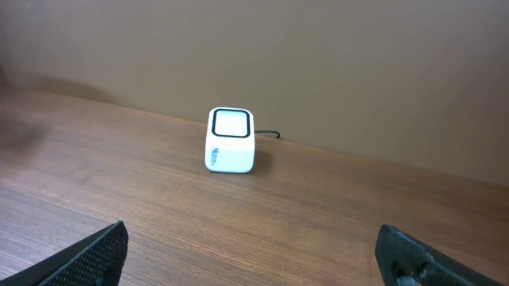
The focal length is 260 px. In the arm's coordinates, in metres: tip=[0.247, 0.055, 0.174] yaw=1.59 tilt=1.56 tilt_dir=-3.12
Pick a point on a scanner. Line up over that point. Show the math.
Scanner: pixel (231, 141)
Spot straight below the gripper: below the image
Offset right in the image ≈ -0.026 m
Offset up in the image ≈ 0.353 m
Image right, in the arm's axes = (cos(yaw), sin(yaw)) = (cos(1.59), sin(1.59)) = (-0.019, 1.000)
Image up, in the arm's axes = (-sin(yaw), cos(yaw)) = (-1.000, -0.019)
Move = offset right · image right + offset up · image up = -0.026 · (-0.019, 1.000) + 0.353 · (-1.000, -0.019) = (-0.353, -0.033) m
Target = tip + move = (0.247, 0.055) + (-0.353, -0.033) = (-0.106, 0.022) m
Length of the move = √((-0.353)² + (-0.033)²) = 0.355 m
Already lined up (within 0.02 m)? 0.355 ≥ 0.02, so no
